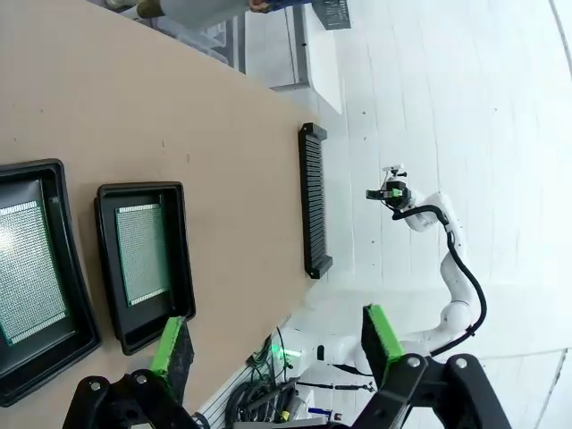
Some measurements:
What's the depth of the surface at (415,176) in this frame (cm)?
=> 197.2
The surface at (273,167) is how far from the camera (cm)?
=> 76.6
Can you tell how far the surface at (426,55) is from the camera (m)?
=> 1.813
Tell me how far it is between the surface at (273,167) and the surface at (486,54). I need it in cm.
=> 189.5
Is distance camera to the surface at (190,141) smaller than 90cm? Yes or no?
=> Yes.
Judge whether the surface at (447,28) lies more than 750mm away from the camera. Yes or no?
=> Yes.
